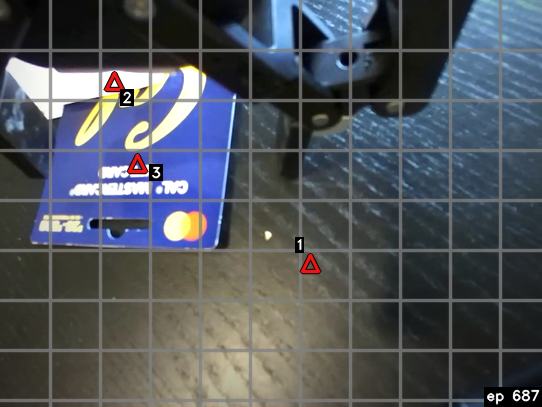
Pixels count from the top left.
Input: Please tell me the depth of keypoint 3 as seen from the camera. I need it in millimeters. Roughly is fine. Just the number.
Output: 177
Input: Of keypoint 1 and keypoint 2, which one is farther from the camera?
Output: keypoint 2
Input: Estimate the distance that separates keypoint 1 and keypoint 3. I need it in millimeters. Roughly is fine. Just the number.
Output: 88
